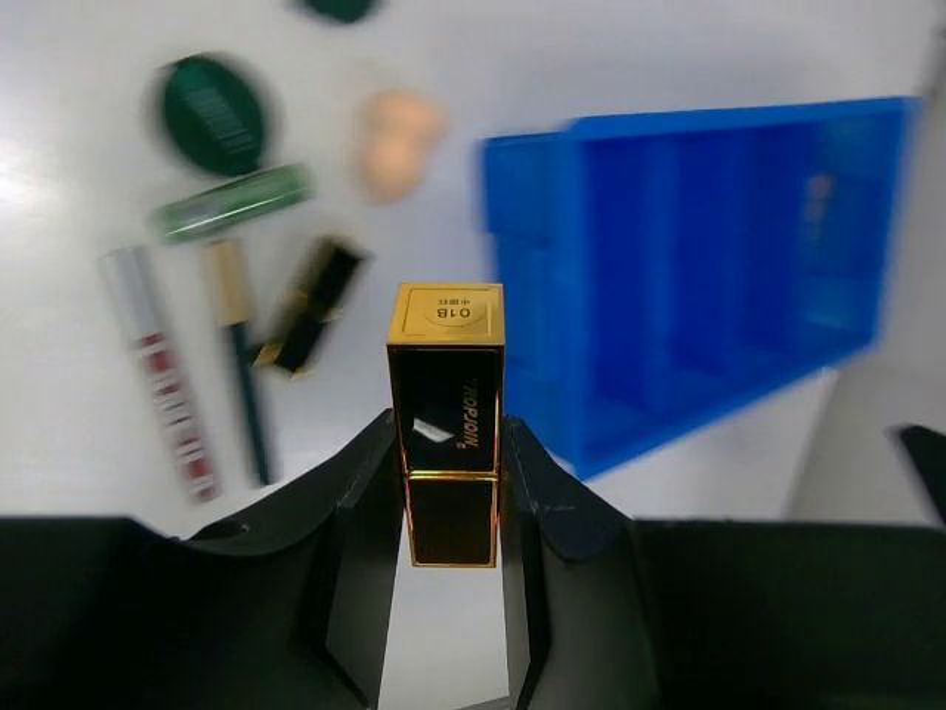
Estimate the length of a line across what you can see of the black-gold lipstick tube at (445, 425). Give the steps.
Physical size: about 2.1 cm
Endpoints: (396, 425), (498, 425)
Apparent size = 498 - 396 = 102 px
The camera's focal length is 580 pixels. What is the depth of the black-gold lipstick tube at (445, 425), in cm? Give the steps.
Distance from the camera = focal length * physical size / apparent size = 580 * 2.1 / 102 = 11.9 cm
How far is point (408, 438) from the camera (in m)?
0.122
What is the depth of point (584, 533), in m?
0.074
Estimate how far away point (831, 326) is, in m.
0.509
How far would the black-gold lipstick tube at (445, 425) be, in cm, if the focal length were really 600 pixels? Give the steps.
Distance from the camera = focal length * physical size / apparent size = 600 * 2.1 / 102 = 12.4 cm
